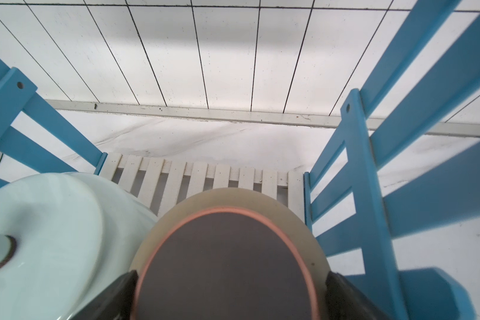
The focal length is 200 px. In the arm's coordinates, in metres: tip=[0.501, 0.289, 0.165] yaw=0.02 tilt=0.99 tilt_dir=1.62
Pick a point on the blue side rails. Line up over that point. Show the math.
Blue side rails: at (362, 177)
Spot straight below the gripper: (233, 284)
Error right in the picture ~ 0.083 m
Error up in the picture ~ 0.059 m
Picture right, in the arm's axes = (cos(yaw), sin(yaw)) = (cos(0.02), sin(0.02)) = (1.000, 0.020)
Picture up, in the arm's axes = (-sin(yaw), cos(yaw)) = (-0.020, 1.000)
Move = error right * picture right + error up * picture up = 0.083 * (1.000, 0.020) + 0.059 * (-0.020, 1.000) = (0.082, 0.061) m
New position = tip + move = (0.501, 0.289) + (0.082, 0.061) = (0.583, 0.350) m
Length of the move = sqrt(0.082**2 + 0.061**2) = 0.102 m
Lined up to begin with (within 0.02 m)? 0.102 >= 0.02, so no
